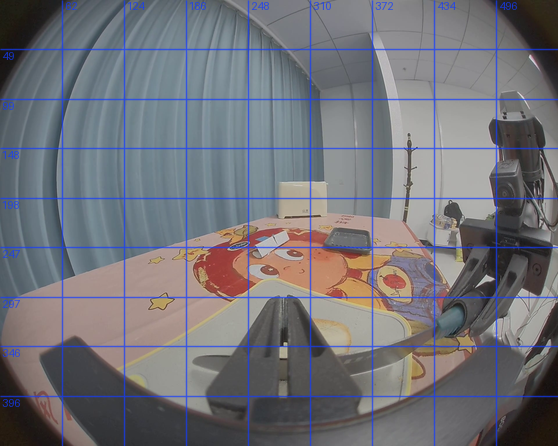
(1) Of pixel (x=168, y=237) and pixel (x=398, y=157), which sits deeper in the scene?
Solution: pixel (x=398, y=157)
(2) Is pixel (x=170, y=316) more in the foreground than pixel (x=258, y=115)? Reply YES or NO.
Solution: YES
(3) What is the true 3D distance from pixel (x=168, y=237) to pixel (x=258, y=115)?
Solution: 128.9 centimetres
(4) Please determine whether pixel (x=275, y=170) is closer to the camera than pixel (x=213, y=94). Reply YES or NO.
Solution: NO
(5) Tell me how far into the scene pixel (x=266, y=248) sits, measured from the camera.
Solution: 31.7 centimetres
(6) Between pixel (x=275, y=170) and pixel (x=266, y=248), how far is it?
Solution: 137.7 centimetres
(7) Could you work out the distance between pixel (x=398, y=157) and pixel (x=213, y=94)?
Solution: 176.8 centimetres
